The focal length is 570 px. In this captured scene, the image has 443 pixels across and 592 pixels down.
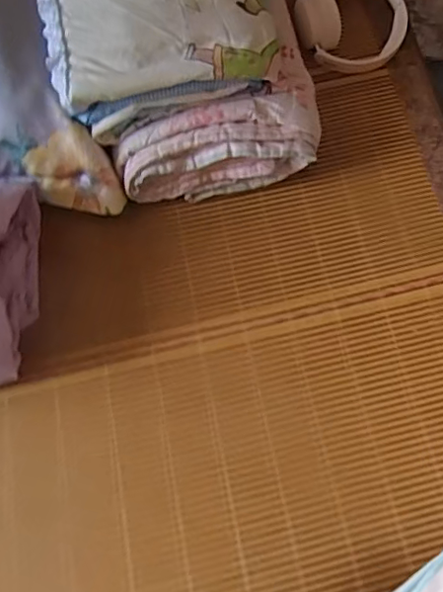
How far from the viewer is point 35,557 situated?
0.66 meters

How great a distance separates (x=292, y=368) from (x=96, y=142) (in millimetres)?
374

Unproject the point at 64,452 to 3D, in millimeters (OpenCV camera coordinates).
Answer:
(-174, 174, 688)

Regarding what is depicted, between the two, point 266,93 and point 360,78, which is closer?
point 266,93

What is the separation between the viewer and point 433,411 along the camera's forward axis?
0.66 m

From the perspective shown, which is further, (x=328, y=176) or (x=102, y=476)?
(x=328, y=176)

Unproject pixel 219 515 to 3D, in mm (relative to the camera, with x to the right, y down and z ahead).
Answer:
(1, 238, 653)

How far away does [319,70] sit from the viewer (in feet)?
2.66

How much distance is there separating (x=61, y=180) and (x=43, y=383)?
0.830 ft

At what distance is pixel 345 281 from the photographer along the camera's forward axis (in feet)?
2.37

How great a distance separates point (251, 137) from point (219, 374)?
0.29 metres

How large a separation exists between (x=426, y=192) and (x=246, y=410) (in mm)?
380

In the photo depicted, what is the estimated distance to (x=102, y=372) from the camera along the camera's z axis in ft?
2.34

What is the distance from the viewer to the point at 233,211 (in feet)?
2.49

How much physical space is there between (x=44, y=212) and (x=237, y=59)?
1.097 ft

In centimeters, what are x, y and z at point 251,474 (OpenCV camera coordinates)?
(3.6, 20.0, 66.4)

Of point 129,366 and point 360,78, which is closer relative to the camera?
point 129,366

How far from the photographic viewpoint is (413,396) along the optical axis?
2.198ft

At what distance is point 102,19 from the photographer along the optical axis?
2.197 ft

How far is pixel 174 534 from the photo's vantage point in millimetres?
654

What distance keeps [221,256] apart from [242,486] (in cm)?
27.8
